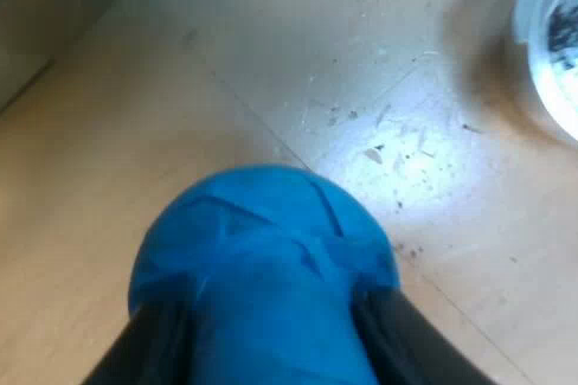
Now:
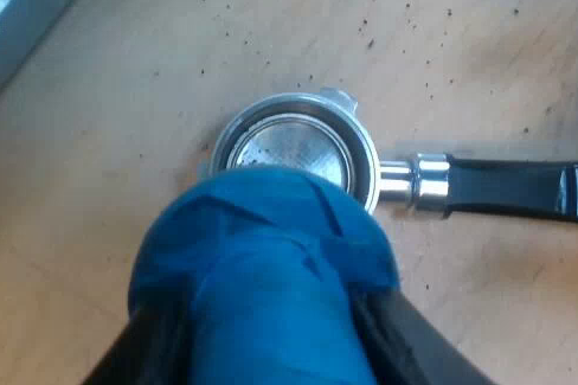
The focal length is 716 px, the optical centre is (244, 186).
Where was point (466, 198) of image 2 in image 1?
out of view
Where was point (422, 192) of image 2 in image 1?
out of view
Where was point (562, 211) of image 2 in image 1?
out of view
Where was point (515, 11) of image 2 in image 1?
out of view
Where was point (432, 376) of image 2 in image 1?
on the gripper
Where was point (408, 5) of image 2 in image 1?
out of view
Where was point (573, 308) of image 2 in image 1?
out of view
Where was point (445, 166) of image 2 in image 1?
out of view
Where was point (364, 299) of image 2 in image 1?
on the gripper
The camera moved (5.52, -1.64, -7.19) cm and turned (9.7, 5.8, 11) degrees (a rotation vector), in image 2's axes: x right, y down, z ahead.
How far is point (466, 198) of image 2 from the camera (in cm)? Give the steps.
Same point in image 1: out of view, so can't triangulate
Depth ~ 27.3 cm
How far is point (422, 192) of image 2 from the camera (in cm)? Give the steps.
Same point in image 1: out of view, so can't triangulate
Depth ~ 27.1 cm
